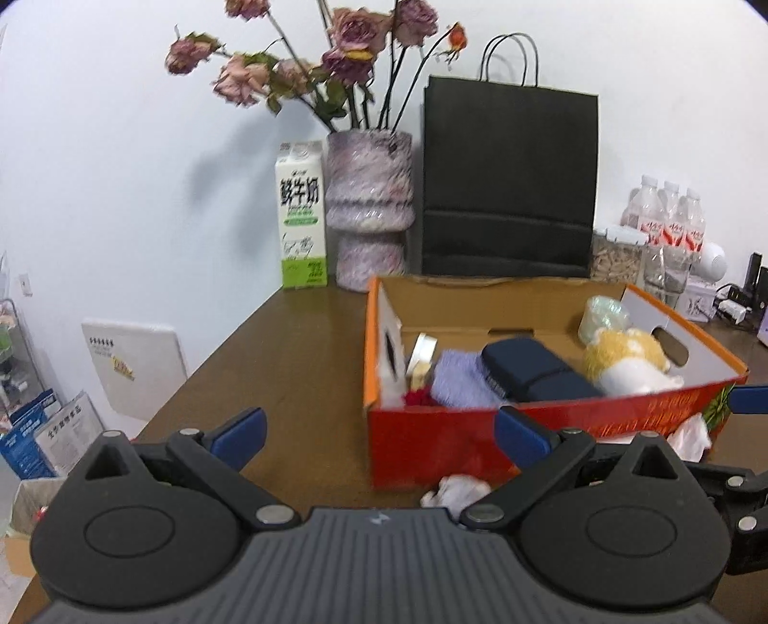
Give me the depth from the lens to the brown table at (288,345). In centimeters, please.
Roughly 39.3 cm from the viewpoint.

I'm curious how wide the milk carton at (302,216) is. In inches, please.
roughly 2.8 in

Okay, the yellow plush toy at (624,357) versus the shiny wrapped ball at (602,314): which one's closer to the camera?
The yellow plush toy is closest.

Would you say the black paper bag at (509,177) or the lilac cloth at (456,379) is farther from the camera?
The black paper bag is further.

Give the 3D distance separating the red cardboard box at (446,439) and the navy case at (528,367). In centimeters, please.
Close to 13.2 cm.

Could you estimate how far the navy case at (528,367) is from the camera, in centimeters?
That's 28.2 cm.

